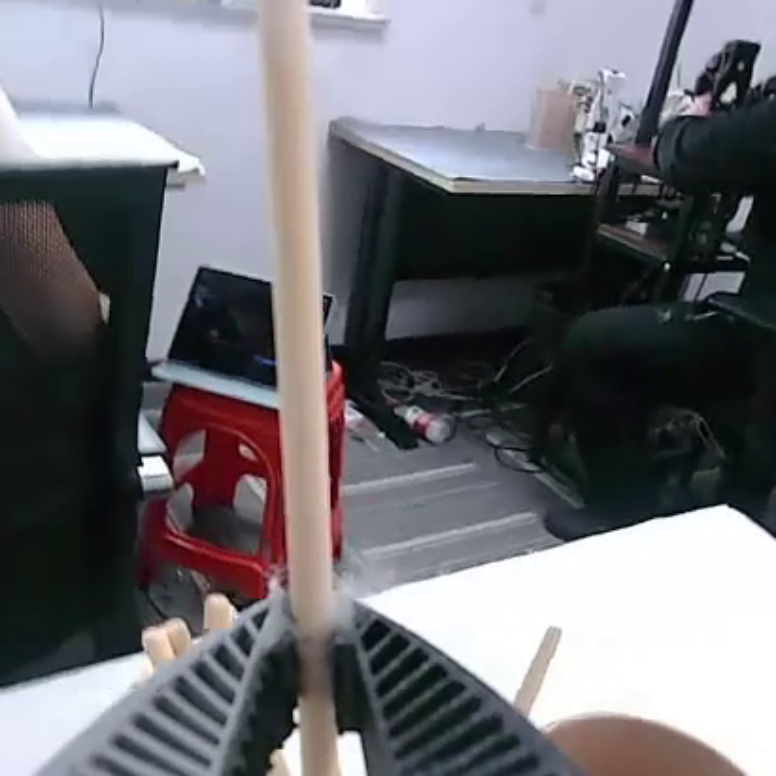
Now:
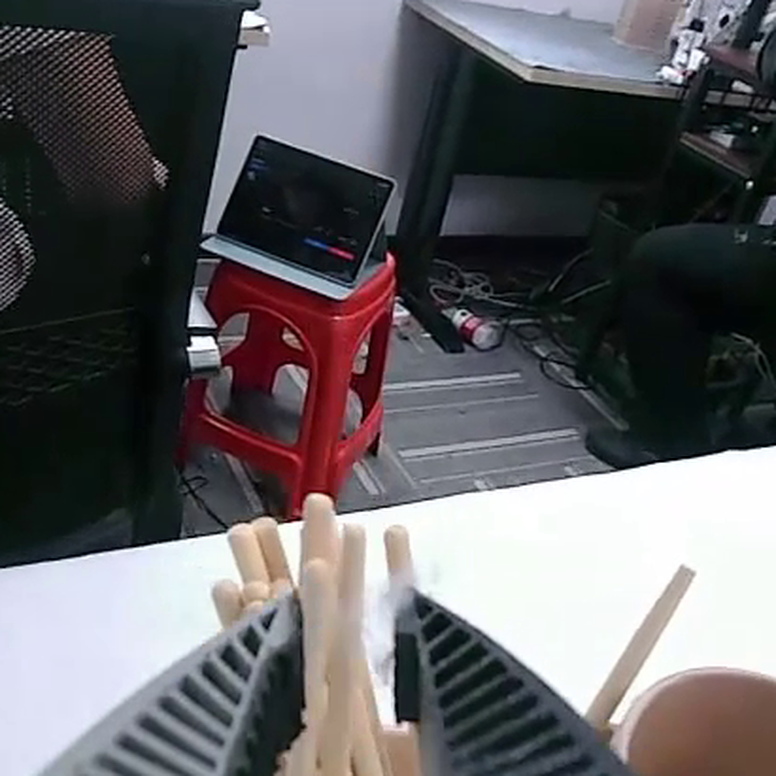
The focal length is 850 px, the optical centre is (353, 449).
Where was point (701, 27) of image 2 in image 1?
[603, 128]
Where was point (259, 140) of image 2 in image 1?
[202, 271]
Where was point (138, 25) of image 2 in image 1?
[71, 185]
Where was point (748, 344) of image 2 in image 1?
[689, 413]
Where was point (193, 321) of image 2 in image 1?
[143, 443]
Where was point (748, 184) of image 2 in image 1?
[665, 265]
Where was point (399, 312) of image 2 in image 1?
[352, 416]
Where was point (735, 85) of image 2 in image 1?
[643, 178]
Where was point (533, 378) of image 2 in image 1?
[488, 466]
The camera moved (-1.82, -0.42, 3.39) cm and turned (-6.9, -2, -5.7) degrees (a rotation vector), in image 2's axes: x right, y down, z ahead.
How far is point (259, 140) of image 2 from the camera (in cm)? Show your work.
Same point in image 1: (202, 271)
Lens distortion: small
Corrected for the turn = (202, 271) rotated by (6.9, 2, 5.7) degrees = (252, 149)
Parallax in y = 149 - 140 = 9 px, too small to triangulate
Estimated depth ~ 135.7 cm
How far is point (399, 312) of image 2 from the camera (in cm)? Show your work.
Same point in image 1: (352, 416)
Lens distortion: small
Corrected for the turn = (352, 416) rotated by (6.9, 2, 5.7) degrees = (390, 314)
Parallax in x = 390 - 399 = -9 px, too small to triangulate
Estimated depth ~ 222.3 cm
